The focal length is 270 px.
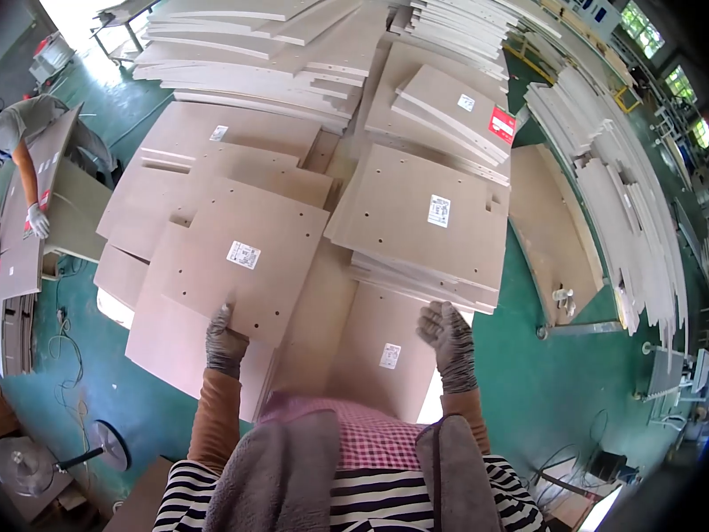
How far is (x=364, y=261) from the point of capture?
53.9cm

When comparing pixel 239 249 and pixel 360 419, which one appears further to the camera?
pixel 239 249

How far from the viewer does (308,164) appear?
718 millimetres

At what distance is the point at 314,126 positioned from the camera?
718 millimetres

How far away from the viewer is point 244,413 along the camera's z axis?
415mm

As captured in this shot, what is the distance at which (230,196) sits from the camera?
509 mm

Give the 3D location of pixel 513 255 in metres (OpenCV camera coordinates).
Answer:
(0.979, -0.058, 1.473)

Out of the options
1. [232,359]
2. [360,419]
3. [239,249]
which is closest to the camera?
[360,419]

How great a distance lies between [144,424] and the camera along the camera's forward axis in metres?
1.074

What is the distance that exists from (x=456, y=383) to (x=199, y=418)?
0.422m

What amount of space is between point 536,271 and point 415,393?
120.6 cm

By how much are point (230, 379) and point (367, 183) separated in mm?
436

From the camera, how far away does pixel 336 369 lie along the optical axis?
62.8 cm

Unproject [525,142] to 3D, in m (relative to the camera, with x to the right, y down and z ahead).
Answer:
(1.211, -0.840, 1.485)

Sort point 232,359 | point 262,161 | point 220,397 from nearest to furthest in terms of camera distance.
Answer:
point 220,397 < point 232,359 < point 262,161

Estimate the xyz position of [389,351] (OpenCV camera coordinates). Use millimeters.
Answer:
(88, 209, 644)

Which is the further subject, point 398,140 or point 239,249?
point 398,140

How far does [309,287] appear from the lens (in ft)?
2.167

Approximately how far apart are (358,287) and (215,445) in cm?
47.6

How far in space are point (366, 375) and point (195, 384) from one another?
0.394m

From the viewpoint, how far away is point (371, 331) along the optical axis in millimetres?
654

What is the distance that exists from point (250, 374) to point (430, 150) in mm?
661
